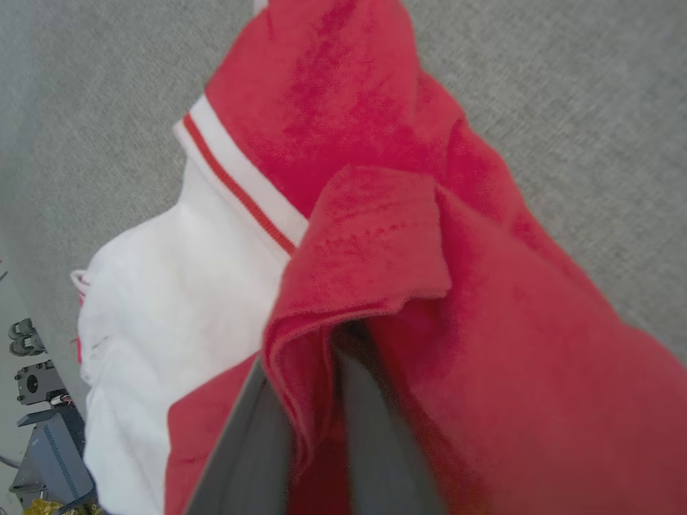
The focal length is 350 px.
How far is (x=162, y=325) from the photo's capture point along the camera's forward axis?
0.11 metres

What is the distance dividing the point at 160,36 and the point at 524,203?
6.24 inches

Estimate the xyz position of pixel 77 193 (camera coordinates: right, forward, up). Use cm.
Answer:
(-13.5, 16.3, 3.3)

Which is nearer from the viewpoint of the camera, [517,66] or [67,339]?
[517,66]

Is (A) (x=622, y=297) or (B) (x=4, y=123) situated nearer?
(A) (x=622, y=297)

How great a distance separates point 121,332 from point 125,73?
120 millimetres

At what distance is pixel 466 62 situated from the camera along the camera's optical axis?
0.343 feet

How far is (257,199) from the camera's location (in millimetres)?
102

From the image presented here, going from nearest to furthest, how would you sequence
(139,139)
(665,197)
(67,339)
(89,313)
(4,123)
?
(665,197) → (89,313) → (139,139) → (67,339) → (4,123)

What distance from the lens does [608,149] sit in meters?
0.09

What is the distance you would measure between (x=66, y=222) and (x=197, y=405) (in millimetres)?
133

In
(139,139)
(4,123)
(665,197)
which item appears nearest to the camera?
(665,197)

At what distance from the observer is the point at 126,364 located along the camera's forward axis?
0.370 ft

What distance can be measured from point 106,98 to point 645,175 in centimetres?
20.5

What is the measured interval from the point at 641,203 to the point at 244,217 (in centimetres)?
10.3

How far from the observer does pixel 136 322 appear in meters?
0.11

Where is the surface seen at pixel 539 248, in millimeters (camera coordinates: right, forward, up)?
(50, 95, 2)

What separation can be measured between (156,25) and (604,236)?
0.604 feet

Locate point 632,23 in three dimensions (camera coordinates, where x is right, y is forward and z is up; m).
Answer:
(0.074, 0.094, 0.060)

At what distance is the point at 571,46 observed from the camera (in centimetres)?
9.8

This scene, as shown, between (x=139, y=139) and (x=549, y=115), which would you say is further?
(x=139, y=139)

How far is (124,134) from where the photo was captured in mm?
149

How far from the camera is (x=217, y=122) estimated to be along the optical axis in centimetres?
9.7
